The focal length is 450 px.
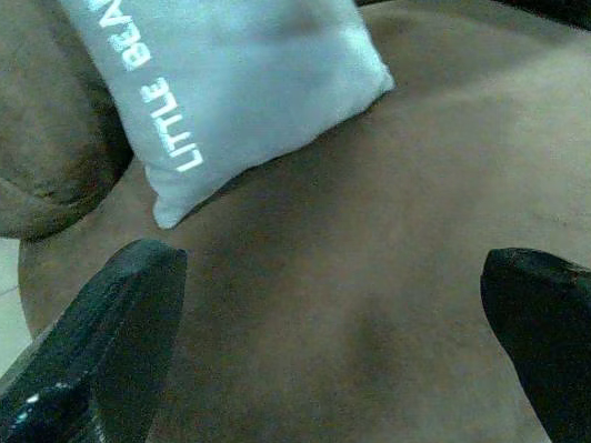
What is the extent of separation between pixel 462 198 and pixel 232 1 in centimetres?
21.9

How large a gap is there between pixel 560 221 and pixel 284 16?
24.8 cm

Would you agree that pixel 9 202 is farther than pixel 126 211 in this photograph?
No

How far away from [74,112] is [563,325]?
0.41 meters

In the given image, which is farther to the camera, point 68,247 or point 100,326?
point 68,247

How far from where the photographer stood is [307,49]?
336mm

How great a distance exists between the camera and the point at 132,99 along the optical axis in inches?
13.22

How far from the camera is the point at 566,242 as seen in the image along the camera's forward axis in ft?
1.02

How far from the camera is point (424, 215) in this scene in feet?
1.11

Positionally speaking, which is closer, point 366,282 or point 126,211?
point 366,282

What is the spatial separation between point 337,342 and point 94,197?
0.887 feet

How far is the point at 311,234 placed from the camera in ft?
1.15

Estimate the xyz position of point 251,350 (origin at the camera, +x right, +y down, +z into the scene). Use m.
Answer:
(-0.031, 0.092, 0.321)

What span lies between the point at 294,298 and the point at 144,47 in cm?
20.7

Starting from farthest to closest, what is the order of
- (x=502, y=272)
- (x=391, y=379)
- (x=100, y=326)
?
(x=391, y=379) → (x=502, y=272) → (x=100, y=326)

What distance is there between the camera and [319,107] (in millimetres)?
349

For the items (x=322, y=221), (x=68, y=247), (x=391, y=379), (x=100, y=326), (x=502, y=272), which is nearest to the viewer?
(x=100, y=326)

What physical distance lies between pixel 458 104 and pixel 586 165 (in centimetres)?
11.4

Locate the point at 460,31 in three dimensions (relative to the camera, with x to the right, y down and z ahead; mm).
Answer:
(174, -201, 472)

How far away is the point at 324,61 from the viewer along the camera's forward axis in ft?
1.13

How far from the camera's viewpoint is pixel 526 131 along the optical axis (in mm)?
369

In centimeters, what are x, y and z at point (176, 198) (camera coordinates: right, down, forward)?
(-9.5, -1.9, 36.0)

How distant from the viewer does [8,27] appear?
34.5 cm
